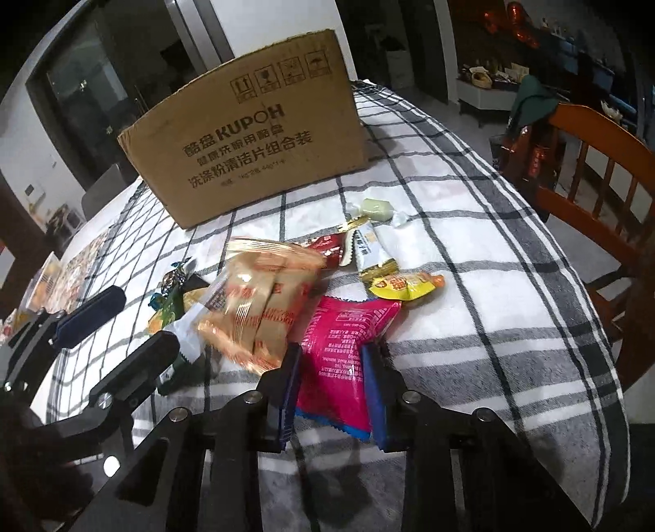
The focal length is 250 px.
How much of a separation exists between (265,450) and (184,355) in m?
0.115

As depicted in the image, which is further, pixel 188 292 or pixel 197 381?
pixel 188 292

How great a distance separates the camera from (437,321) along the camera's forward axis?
13.9 centimetres

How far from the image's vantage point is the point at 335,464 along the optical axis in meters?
0.108

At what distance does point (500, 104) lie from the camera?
4.506ft

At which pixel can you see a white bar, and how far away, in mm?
(371,249), 171 mm

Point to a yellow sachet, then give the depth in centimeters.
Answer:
(403,284), 14.2 centimeters

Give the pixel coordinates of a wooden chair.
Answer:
(594, 163)

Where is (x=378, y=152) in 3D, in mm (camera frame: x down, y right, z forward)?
(-151, 55, 262)

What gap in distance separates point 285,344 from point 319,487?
0.084 meters

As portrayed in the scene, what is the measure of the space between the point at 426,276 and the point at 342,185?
5.46 inches

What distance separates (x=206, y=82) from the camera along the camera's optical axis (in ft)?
0.464

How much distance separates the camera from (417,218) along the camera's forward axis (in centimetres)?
18.8

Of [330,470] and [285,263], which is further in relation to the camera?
[285,263]

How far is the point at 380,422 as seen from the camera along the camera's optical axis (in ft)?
0.230

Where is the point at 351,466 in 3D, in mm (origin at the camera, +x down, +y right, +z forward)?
(96, 11, 105)

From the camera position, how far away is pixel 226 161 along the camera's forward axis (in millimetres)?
211

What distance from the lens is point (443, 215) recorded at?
7.22 inches

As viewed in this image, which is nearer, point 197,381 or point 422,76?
point 197,381

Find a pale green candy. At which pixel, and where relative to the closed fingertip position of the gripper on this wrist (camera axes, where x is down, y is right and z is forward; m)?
(375, 206), offset (-0.097, 0.034, 0.065)

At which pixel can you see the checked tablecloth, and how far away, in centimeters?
(483, 228), 16.6 centimeters

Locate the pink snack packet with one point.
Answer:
(348,332)

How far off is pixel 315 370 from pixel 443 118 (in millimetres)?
2529
